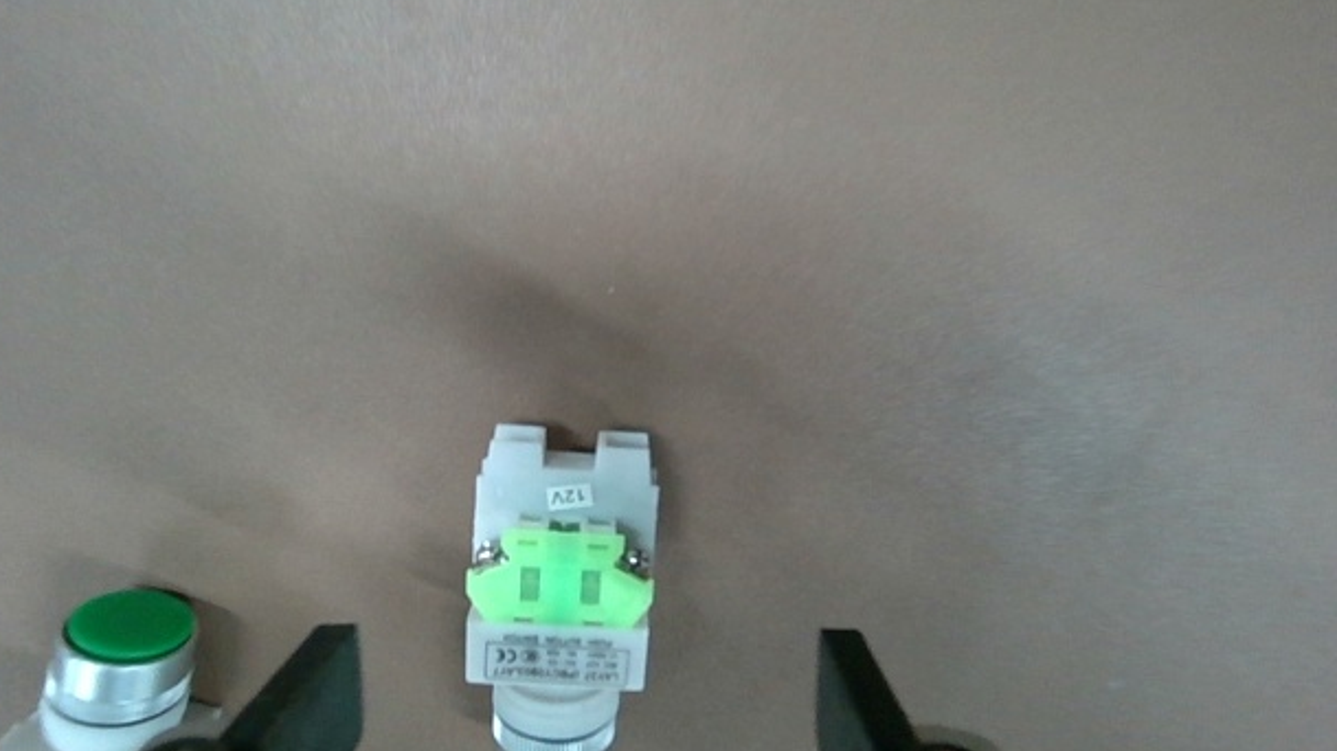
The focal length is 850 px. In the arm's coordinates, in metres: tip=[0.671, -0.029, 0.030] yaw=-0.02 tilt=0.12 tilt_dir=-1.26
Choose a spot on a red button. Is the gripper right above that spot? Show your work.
Red button: at (560, 611)
Going straight down, the gripper lands at: (589, 654)
Gap right in the picture: about -0.005 m
Gap up in the picture: about 0.009 m
Picture right, in the arm's axes = (cos(yaw), sin(yaw)) = (cos(-0.02), sin(-0.02)) = (1.000, -0.020)
Picture up, in the arm's axes = (-sin(yaw), cos(yaw)) = (0.020, 1.000)
Move = gap right * picture right + gap up * picture up = -0.005 * (1.000, -0.020) + 0.009 * (0.020, 1.000) = (-0.005, 0.009) m
Target = tip + move = (0.671, -0.029) + (-0.005, 0.009) = (0.666, -0.020) m
Distance to move = sqrt((-0.005)^2 + 0.009^2) = 0.010 m
Lined up (within 0.02 m)? 0.010 < 0.02, so yes
